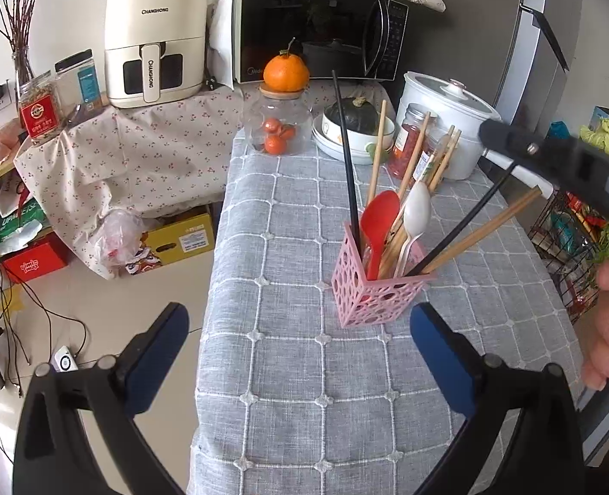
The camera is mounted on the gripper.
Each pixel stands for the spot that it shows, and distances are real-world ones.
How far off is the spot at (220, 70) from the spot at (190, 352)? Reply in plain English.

It comes to 64.3 centimeters.

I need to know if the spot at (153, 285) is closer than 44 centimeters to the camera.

no

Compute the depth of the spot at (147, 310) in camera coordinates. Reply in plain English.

Approximately 56.9 centimeters.

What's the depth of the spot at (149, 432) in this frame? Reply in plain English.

Roughly 39.7 centimeters.

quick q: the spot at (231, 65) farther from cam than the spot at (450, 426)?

yes

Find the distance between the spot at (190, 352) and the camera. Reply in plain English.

53.4 centimeters.

